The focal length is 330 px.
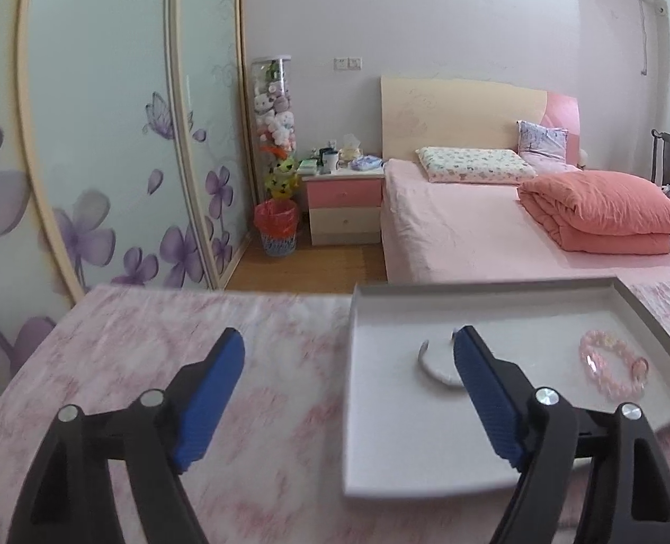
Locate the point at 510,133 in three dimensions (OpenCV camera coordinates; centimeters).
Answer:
(117.0, -91.3, 180.6)

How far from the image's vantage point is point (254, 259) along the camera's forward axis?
1929 mm

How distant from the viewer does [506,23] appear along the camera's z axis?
146.6cm

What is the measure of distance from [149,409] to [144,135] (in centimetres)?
123.8

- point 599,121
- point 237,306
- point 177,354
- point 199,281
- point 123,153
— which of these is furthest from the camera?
point 599,121

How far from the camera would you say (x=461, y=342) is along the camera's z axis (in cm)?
10.6

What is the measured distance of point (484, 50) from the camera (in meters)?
1.603

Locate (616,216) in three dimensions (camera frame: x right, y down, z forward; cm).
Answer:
(102.2, -18.1, 84.0)

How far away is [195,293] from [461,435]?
0.329 meters

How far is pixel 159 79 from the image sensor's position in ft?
3.252

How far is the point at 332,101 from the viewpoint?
1.882m

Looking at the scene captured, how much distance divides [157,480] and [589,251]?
1.336 metres

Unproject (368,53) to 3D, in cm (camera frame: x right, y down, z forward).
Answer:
(19.7, -136.4, 170.3)

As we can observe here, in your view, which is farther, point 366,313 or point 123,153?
point 123,153

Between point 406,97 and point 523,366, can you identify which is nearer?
point 523,366

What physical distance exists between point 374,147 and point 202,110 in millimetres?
1136

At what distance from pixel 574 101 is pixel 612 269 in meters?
1.638

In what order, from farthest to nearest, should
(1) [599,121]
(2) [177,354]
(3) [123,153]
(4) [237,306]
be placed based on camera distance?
(1) [599,121] > (3) [123,153] > (4) [237,306] > (2) [177,354]

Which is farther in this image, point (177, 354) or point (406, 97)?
point (406, 97)

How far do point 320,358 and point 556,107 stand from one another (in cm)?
241.3

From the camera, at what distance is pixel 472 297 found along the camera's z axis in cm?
31.3

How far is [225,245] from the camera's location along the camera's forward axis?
5.668ft

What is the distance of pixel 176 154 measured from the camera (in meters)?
1.211
